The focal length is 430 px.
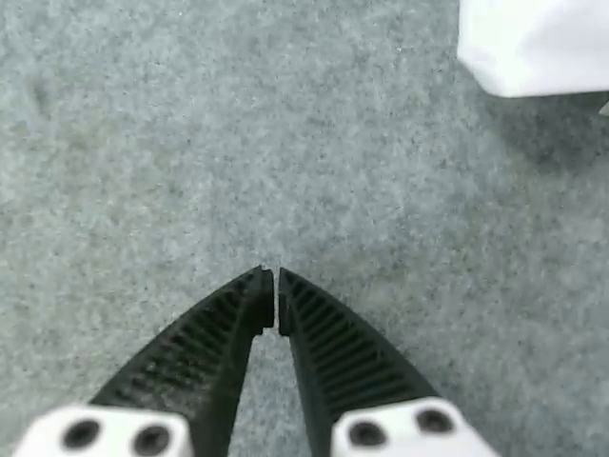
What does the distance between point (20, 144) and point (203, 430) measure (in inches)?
5.10

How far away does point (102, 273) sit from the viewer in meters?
0.14

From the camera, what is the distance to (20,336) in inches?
5.68

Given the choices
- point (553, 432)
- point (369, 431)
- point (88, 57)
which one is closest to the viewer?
point (369, 431)

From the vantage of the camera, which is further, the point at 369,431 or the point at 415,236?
the point at 415,236

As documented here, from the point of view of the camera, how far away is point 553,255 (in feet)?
0.46

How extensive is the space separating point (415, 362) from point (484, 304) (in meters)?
0.03

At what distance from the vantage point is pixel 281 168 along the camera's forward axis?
14.8 cm

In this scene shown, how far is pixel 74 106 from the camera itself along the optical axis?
0.15 metres

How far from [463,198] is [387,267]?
34 mm

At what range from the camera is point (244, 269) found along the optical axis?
143 mm

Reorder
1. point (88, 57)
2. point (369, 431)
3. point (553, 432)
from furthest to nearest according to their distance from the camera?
point (88, 57) → point (553, 432) → point (369, 431)

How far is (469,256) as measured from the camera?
5.56 inches

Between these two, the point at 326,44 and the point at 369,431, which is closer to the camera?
the point at 369,431

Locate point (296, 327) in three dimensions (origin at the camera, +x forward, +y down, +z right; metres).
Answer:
(0.105, 0.025, -0.001)

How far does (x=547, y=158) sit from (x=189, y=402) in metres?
0.13

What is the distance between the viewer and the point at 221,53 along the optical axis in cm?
15.5

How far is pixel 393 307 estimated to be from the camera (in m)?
0.14

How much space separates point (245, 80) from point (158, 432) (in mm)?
118

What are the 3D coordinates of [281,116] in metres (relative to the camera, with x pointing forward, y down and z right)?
(0.150, -0.037, -0.006)

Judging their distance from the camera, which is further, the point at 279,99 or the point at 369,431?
the point at 279,99

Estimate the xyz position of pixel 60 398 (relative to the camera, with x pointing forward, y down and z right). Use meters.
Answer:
(0.141, 0.057, -0.077)

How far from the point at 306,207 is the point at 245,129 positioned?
0.114 feet
